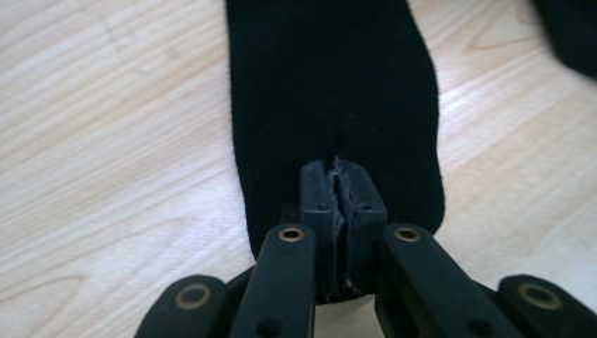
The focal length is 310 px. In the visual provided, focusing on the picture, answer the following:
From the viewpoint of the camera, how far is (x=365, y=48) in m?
0.12

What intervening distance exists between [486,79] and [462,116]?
0.072 feet

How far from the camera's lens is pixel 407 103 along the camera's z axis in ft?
0.35

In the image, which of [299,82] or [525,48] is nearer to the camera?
[299,82]

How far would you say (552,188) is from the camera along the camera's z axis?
116 mm

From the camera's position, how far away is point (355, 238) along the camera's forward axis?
0.243 ft

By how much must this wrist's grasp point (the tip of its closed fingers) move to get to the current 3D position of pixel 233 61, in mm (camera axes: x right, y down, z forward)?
(-35, -50, 6)

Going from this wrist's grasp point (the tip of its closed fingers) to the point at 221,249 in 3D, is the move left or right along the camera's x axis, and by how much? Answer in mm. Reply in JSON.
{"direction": "left", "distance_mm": 38}

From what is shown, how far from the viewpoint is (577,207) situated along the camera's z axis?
4.45 inches

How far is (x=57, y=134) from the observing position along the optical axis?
12.7cm

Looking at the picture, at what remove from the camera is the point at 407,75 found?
113 mm

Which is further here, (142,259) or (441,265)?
(142,259)

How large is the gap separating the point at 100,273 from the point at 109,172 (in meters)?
0.04

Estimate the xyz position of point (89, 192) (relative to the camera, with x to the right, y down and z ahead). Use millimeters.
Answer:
(-82, 9, 119)

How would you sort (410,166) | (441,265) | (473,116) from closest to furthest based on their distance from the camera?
(441,265)
(410,166)
(473,116)

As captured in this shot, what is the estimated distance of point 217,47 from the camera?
0.455 ft

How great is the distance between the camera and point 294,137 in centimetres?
10.2

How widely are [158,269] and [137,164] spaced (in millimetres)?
43

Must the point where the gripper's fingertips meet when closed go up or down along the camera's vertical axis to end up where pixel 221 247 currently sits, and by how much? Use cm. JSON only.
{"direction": "down", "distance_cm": 2.1}

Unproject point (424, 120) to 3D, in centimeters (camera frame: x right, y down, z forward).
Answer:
(4.4, -1.7, 10.6)

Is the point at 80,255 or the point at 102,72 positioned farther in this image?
the point at 102,72

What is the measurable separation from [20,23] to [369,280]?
192 mm

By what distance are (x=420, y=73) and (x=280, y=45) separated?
55 millimetres

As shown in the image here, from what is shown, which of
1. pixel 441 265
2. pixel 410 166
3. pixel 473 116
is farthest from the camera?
pixel 473 116

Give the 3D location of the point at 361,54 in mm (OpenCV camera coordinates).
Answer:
(24, -44, 116)

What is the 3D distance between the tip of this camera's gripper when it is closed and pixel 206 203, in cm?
4.5

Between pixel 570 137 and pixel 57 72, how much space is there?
0.22m
